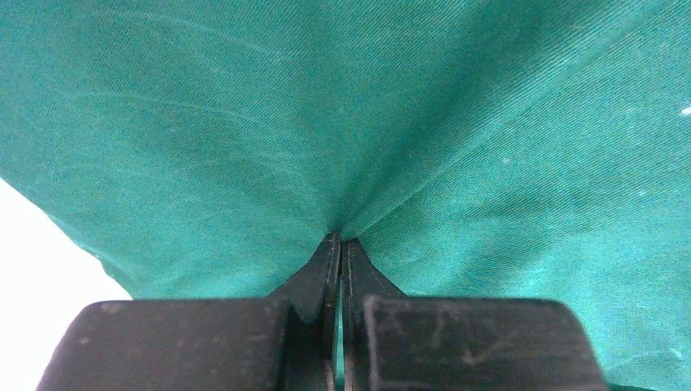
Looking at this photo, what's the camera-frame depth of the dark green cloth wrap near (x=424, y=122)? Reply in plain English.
4.2 in, roughly.
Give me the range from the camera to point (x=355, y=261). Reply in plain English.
4.2 in.
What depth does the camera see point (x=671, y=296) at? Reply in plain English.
Close to 5.1 in.
